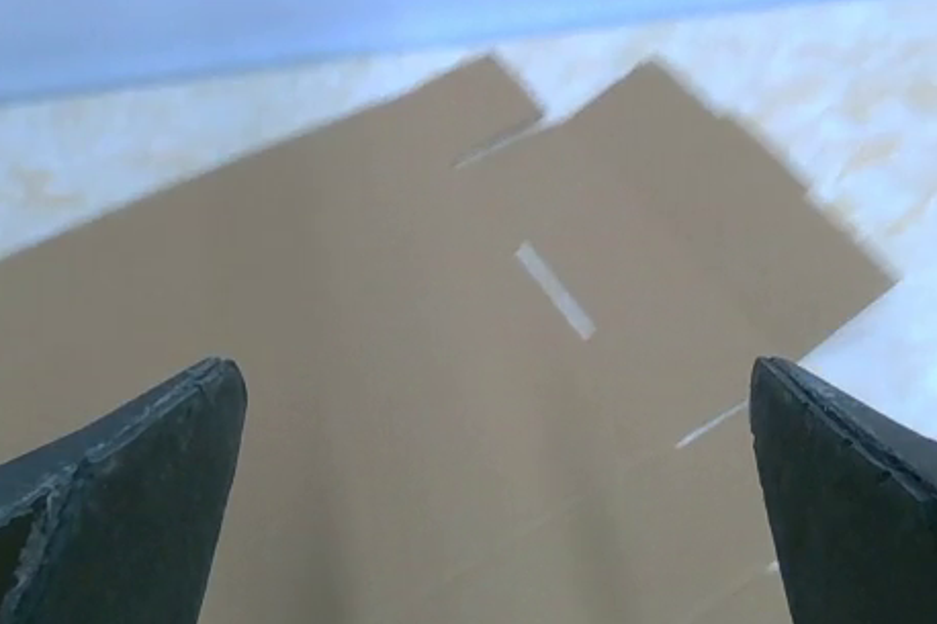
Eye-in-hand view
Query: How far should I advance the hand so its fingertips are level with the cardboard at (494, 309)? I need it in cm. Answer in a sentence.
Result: The forward offset of the cardboard at (494, 309) from the gripper's fingertips along the approach axis is 16.3 centimetres.
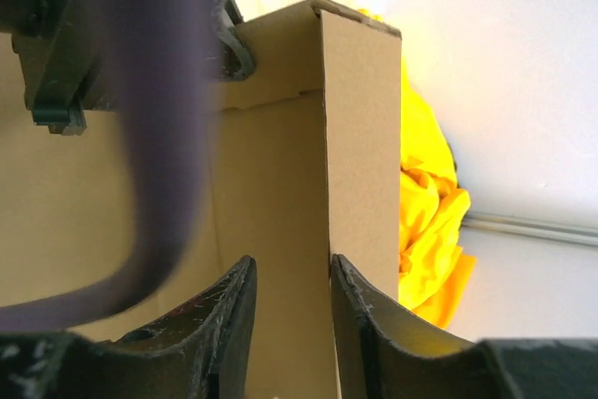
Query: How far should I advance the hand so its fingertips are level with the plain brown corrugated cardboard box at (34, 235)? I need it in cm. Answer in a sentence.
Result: The forward offset of the plain brown corrugated cardboard box at (34, 235) from the gripper's fingertips along the approach axis is 5.4 centimetres.
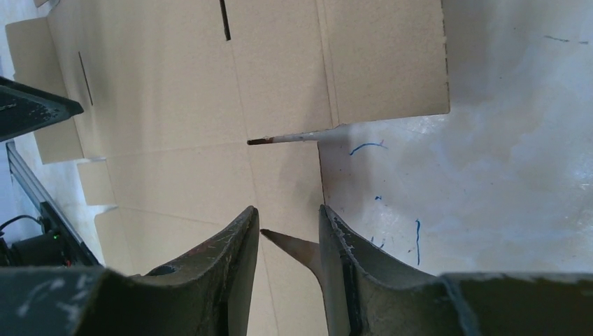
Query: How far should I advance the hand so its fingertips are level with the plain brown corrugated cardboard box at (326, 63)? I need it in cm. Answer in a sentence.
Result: The forward offset of the plain brown corrugated cardboard box at (326, 63) from the gripper's fingertips along the approach axis is 5.3 centimetres.
